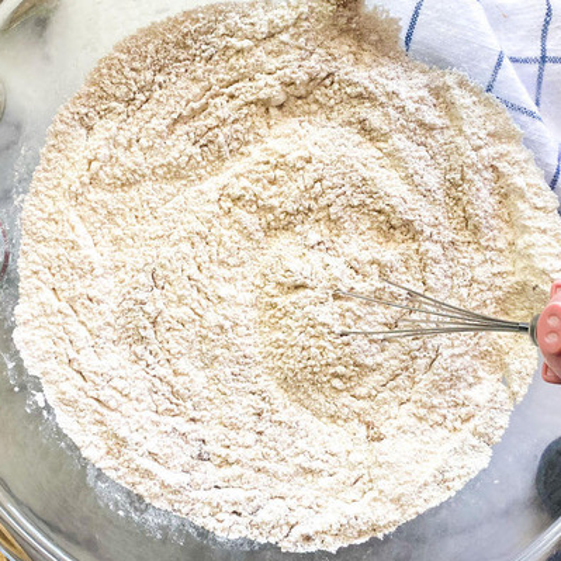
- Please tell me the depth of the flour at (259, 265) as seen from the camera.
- 0.412 m
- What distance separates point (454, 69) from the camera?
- 0.412 m
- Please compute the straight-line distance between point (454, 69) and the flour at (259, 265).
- 0.111 m
